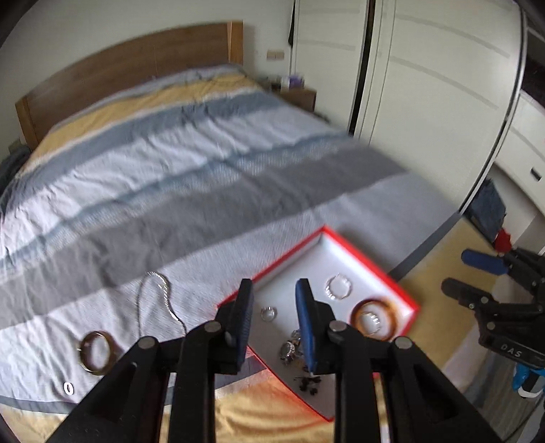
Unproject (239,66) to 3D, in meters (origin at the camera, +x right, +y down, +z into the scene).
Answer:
(-0.232, -1.079, 1.234)

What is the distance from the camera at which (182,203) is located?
41.8 centimetres

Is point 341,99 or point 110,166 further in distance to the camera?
point 341,99

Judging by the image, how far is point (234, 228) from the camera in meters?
0.373

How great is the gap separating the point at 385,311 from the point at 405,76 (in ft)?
4.039

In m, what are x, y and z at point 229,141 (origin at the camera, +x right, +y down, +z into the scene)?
(-0.125, -0.234, 0.604)

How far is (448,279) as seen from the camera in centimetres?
14.4

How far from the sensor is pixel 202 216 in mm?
393

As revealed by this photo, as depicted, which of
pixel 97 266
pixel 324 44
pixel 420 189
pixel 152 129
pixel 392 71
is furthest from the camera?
pixel 324 44

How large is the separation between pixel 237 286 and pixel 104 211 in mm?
371

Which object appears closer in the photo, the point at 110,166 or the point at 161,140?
the point at 110,166

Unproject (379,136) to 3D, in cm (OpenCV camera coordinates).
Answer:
(68.3, -55.0, 121.3)

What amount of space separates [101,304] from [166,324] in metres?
0.129

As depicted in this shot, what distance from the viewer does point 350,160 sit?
54.5cm

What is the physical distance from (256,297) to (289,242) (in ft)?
0.351

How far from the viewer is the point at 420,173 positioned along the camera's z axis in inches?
40.80

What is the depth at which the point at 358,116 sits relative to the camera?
51.18 inches

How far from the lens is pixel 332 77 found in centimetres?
131.3

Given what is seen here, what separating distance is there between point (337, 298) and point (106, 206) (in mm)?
521

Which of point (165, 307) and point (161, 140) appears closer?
point (165, 307)

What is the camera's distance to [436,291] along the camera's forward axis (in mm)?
289

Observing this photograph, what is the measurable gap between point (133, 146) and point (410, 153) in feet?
4.469

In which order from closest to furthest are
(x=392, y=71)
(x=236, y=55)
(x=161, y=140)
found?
1. (x=161, y=140)
2. (x=392, y=71)
3. (x=236, y=55)
